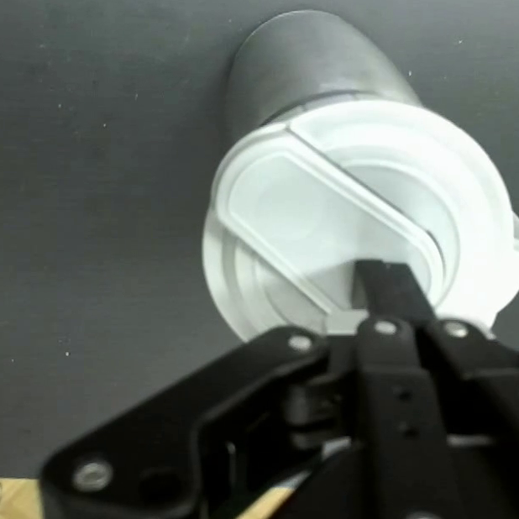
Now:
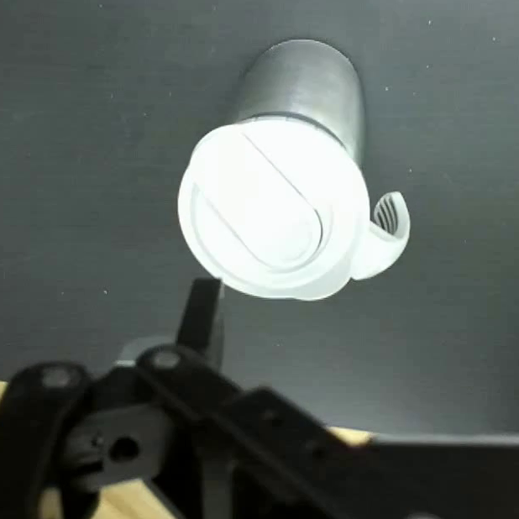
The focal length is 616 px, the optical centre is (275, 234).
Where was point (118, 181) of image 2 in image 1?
[76, 213]
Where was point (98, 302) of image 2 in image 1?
[60, 367]
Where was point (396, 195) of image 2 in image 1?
hidden
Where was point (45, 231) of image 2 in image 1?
out of view
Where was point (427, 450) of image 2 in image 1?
on the gripper
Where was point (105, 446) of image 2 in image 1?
on the gripper
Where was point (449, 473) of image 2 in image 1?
on the gripper
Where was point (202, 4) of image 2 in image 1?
out of view
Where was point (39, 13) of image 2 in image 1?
out of view
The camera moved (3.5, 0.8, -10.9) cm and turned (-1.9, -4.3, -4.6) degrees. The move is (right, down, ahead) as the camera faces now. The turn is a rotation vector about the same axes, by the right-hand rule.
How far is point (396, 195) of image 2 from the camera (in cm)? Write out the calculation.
In image 1: hidden, so can't triangulate
Estimated depth ≈ 52.4 cm
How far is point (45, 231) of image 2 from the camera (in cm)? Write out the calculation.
In image 1: out of view, so can't triangulate
Estimated depth ≈ 57.3 cm
